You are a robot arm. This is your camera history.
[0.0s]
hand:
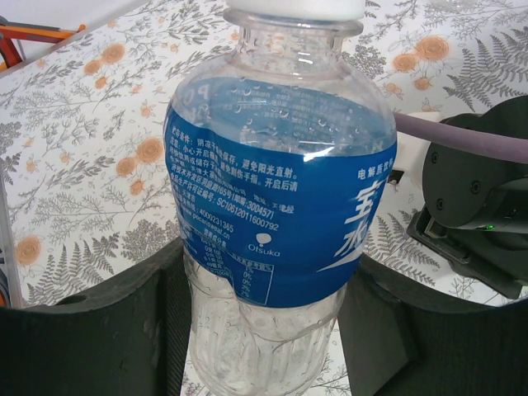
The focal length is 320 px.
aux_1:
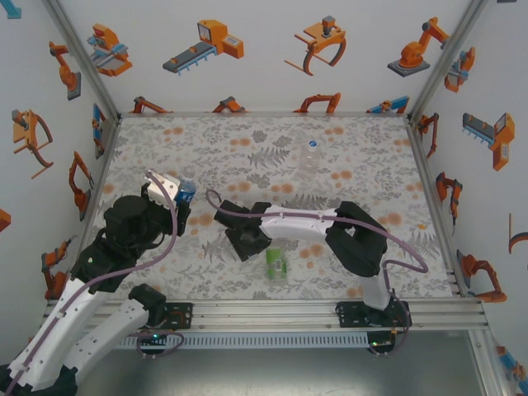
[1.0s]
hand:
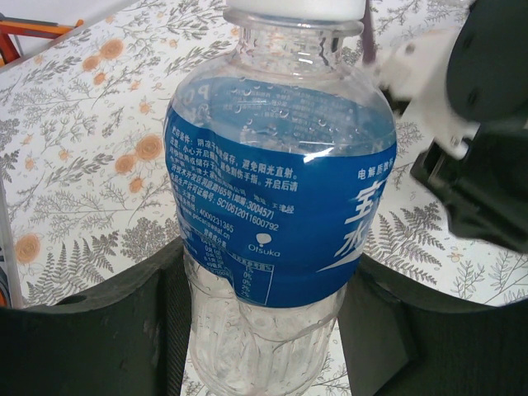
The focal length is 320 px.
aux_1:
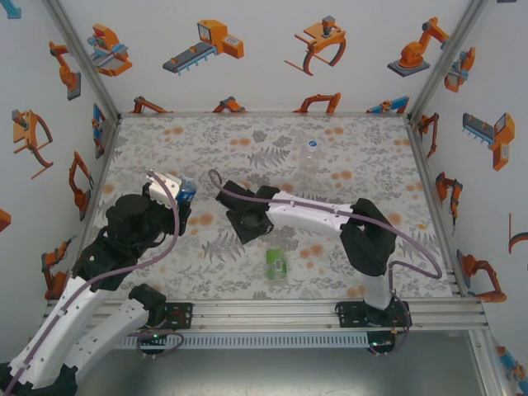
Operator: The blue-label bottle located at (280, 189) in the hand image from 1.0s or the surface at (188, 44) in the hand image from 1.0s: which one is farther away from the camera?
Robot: the surface at (188, 44) in the hand image from 1.0s
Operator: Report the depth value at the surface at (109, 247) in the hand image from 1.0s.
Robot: approximately 16.5 inches
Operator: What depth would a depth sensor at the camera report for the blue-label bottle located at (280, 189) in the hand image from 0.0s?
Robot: approximately 2.8 inches
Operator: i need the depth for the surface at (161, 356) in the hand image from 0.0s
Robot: approximately 3.8 inches
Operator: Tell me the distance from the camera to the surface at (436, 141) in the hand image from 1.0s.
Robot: approximately 8.3 inches
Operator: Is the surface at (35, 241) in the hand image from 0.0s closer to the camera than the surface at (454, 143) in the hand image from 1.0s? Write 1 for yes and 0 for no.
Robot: 0
